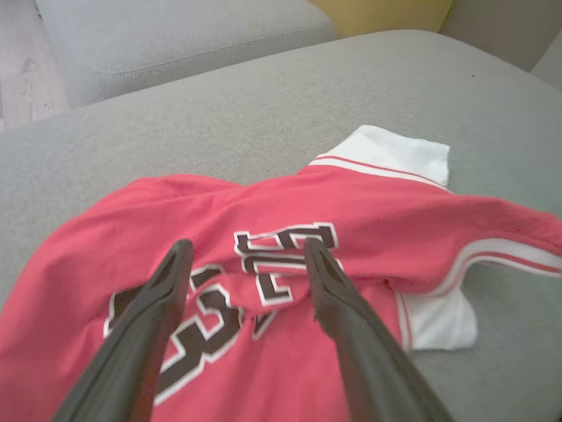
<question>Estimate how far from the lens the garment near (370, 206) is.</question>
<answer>17.6 centimeters</answer>
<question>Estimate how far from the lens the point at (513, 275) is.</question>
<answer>22.8 centimeters</answer>
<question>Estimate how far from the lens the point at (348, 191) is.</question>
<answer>18.7 centimeters</answer>
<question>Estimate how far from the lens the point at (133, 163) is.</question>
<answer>24.8 centimeters</answer>
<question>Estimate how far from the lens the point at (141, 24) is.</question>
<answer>50.8 centimeters</answer>
